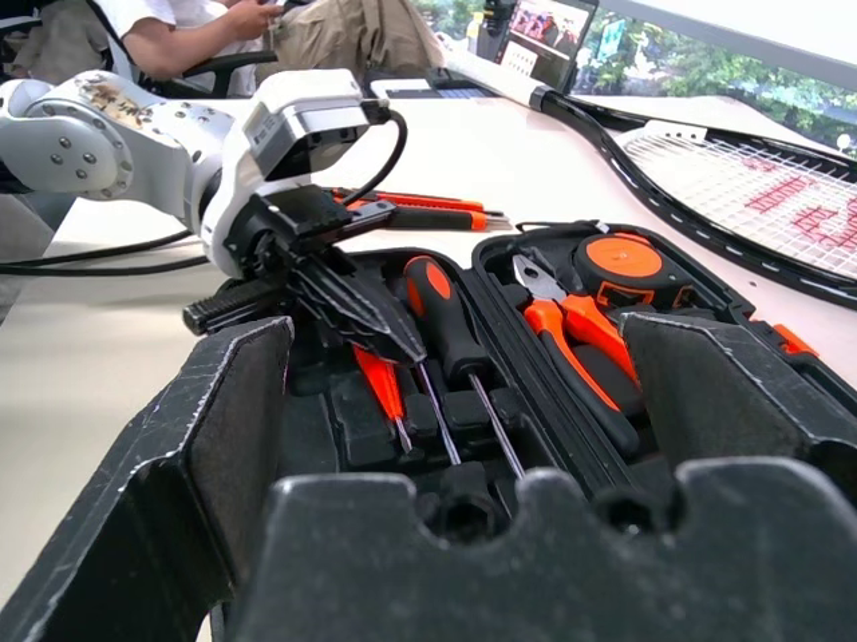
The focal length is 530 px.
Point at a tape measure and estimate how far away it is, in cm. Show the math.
Pixel: (623, 270)
Edges: (576, 268), (684, 272)
Size in the image = √((684 − 576)² + (272 − 268)²) = 108 px
Actual size ≈ 6.3 cm
Depth = focal length × actual size / size in the image = 530 × 6.3 / 108 = 30.9 cm
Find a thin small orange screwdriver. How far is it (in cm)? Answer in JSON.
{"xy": [379, 373], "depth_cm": 24.6}
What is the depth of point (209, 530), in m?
0.063
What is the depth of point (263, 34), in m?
1.165
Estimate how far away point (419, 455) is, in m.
0.223
